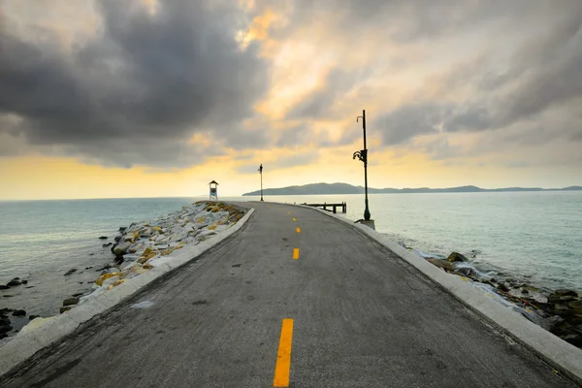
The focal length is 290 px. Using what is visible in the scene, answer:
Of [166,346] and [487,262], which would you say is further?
[487,262]

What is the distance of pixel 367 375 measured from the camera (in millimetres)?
3287

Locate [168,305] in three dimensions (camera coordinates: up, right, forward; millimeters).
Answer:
(-2127, -2350, 5574)

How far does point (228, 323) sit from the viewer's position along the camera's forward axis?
15.4ft

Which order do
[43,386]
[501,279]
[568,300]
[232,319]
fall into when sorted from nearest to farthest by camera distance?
[43,386]
[232,319]
[568,300]
[501,279]

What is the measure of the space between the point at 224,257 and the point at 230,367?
6.18m

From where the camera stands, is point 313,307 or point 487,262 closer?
point 313,307

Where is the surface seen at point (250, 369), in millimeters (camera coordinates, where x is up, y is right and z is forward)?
(-2061, -474, 3426)

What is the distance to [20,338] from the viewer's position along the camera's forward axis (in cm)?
402

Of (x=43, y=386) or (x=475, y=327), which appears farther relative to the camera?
(x=475, y=327)

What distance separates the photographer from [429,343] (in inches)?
160

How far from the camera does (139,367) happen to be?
3537 mm

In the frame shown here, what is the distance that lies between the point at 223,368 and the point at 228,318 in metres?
1.43

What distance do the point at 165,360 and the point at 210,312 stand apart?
58.3 inches

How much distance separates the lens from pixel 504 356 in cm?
378

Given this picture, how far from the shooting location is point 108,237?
3912cm

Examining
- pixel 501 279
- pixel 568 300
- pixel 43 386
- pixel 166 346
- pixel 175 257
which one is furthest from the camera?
pixel 501 279

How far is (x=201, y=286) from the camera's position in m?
6.62

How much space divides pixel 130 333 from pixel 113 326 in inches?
19.5

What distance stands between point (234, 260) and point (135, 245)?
19.1 m

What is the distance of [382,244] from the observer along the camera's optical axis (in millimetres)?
11445

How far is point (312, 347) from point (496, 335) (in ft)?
9.21

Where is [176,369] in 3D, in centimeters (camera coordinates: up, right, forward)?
(-209, -137, 347)
